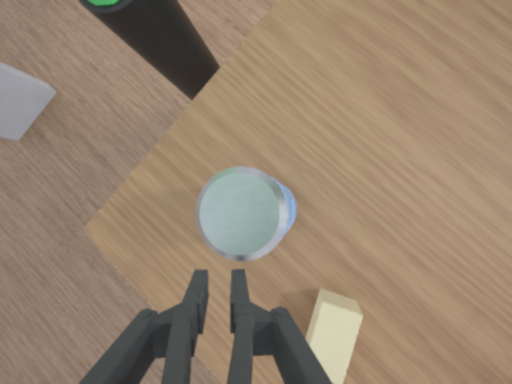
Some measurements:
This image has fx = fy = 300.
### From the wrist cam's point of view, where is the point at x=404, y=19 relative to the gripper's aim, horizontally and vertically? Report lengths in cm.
16.8 cm right, 17.4 cm up

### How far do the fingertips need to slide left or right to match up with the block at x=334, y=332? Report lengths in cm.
8.7 cm right

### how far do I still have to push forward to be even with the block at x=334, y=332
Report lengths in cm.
4.9 cm

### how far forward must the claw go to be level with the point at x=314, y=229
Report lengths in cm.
11.3 cm

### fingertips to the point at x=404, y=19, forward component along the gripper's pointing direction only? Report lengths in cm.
15.6 cm

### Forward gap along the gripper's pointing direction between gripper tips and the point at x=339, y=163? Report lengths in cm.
12.7 cm

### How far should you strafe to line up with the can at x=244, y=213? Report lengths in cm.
1.4 cm right

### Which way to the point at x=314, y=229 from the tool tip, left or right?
Right

